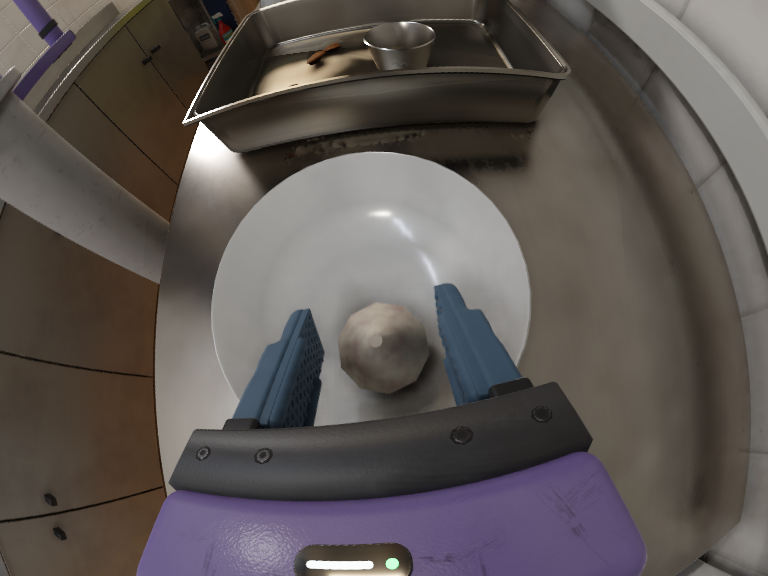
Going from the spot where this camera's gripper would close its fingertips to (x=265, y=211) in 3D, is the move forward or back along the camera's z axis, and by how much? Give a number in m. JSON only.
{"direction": "forward", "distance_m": 0.026}

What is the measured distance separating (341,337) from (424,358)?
0.04 m

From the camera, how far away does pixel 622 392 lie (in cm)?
17.5

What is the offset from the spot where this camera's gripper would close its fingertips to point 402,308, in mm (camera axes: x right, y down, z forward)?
(14, -6, 11)

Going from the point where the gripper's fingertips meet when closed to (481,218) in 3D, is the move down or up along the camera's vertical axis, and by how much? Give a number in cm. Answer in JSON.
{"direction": "up", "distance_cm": 5.6}

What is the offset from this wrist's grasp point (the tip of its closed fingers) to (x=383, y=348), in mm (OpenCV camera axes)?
(4, 10, -18)

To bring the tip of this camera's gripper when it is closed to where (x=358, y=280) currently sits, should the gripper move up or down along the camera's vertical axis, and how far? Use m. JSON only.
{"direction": "up", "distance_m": 0.021}

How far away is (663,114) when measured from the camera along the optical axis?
0.23 meters

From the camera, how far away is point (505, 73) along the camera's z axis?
0.18 metres

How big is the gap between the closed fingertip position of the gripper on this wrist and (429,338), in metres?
0.04

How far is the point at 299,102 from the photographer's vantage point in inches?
8.57

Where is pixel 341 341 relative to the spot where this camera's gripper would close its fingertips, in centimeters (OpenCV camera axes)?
(-1.9, 1.2, 0.7)

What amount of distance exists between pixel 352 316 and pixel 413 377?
0.151 ft

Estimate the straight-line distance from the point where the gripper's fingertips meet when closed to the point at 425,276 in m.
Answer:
0.05

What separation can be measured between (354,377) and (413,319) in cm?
4.3

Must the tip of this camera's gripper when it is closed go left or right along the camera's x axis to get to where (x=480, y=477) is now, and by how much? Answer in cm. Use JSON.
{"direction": "right", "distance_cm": 2.1}

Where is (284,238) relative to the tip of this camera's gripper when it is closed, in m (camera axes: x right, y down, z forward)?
(-0.062, -0.049, 0.040)

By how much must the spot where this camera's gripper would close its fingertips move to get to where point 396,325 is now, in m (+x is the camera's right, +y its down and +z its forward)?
(0.010, 0.002, -0.004)

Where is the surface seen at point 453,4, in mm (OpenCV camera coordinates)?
(98, -400, 294)

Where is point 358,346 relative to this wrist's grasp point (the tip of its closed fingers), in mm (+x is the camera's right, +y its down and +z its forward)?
(-8, 11, -9)
